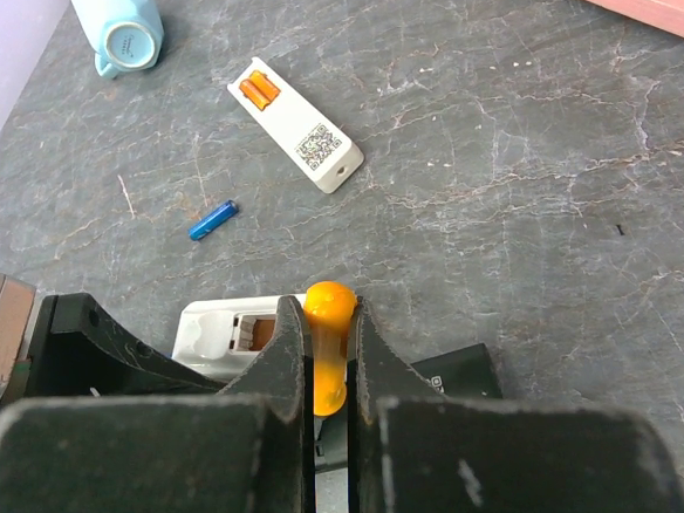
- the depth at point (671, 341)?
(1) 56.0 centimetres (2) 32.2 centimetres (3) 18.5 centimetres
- 3
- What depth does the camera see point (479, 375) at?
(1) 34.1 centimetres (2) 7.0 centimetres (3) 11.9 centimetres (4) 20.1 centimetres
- 4
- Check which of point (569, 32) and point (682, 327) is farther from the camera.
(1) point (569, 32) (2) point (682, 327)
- 1
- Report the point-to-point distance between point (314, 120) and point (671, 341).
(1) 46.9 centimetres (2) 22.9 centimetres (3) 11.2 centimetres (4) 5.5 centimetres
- 2
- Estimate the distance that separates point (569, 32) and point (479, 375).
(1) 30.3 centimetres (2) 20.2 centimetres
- 2
